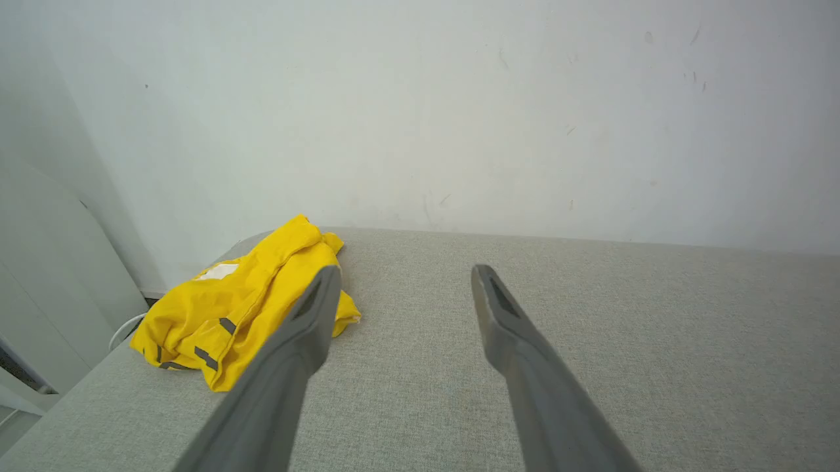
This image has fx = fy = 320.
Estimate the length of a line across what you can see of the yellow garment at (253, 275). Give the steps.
Actual size ≈ 20.1 cm
Opposite edges: (173, 368), (304, 216)
Size in pixels = √((304 − 173)² + (368 − 216)²) = 201 px
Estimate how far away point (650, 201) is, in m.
0.565
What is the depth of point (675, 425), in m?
0.214
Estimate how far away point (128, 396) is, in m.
0.268
